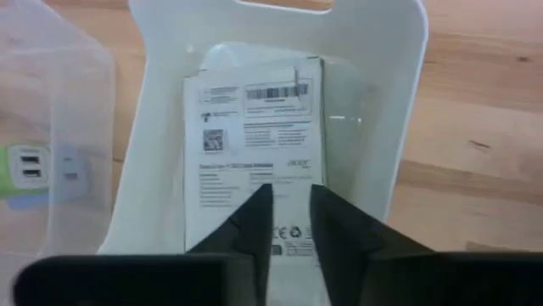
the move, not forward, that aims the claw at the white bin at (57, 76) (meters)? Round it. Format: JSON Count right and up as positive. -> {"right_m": -0.19, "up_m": 0.03}
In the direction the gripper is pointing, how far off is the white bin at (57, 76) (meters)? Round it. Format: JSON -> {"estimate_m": 0.14}
